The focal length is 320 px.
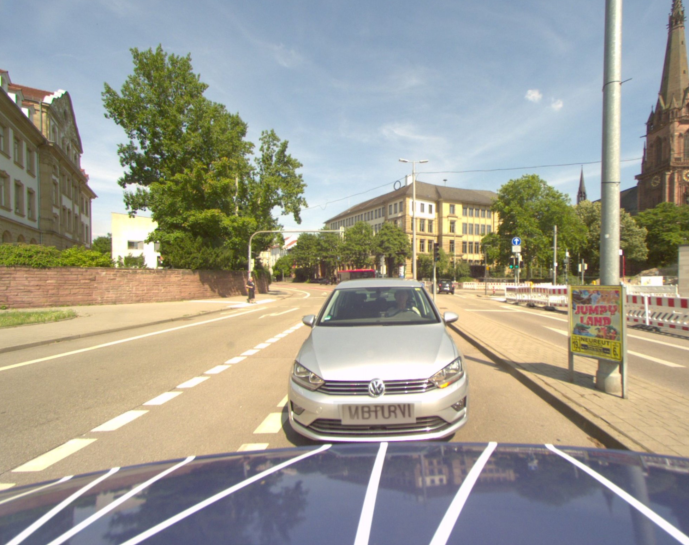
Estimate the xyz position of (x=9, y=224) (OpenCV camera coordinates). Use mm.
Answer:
(-26447, -3796, 29844)

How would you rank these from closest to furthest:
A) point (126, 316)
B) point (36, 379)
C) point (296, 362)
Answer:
1. point (296, 362)
2. point (36, 379)
3. point (126, 316)

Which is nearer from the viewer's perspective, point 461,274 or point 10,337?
point 10,337

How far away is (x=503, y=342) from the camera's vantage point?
702 cm

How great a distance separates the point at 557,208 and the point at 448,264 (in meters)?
21.3

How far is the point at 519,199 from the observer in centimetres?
5658

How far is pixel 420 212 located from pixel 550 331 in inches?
2494

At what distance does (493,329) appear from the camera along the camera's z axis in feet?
28.5

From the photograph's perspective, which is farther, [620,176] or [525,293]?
[525,293]

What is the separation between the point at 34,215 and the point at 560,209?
66865 millimetres

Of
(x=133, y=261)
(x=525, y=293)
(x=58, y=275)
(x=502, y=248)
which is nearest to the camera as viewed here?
(x=525, y=293)

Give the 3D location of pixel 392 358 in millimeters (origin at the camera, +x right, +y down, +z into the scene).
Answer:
(494, 821, 3019)

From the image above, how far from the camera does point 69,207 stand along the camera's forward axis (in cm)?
4433

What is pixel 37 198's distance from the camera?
120 feet

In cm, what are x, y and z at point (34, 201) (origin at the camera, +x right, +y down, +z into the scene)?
(-2958, -682, 3581)

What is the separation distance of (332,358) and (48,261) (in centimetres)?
2239

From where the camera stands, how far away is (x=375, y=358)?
307 centimetres

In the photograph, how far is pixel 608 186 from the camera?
3.21m

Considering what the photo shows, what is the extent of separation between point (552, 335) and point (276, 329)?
8684mm

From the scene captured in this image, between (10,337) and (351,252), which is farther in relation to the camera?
(351,252)

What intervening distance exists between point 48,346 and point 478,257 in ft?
249

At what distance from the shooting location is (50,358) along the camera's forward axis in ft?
27.8

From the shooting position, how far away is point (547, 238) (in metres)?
49.4
